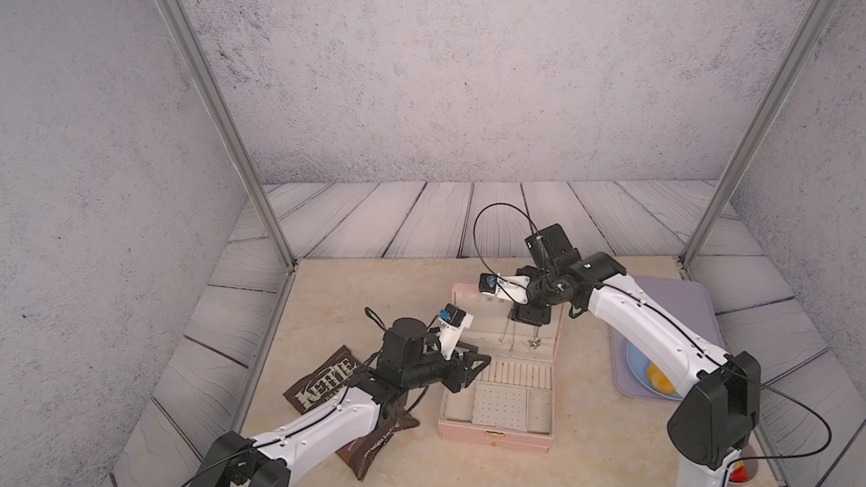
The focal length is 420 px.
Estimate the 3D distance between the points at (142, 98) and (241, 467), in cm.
64.9
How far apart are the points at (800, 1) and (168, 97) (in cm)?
118.6
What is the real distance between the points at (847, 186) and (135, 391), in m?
1.267
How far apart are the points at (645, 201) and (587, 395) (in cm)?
54.2
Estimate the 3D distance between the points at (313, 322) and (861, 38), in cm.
124.9
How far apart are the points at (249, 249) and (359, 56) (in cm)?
54.1
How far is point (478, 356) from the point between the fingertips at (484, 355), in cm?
5.7
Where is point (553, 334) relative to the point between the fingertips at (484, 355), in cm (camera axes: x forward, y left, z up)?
7.9, -15.0, 3.2
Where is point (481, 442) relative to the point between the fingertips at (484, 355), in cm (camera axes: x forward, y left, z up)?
5.6, 0.6, -18.9
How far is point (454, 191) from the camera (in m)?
1.096
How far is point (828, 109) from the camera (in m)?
0.785
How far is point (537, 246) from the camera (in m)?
0.686
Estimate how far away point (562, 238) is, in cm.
67.2
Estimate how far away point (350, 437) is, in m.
0.572
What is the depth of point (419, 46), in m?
0.844
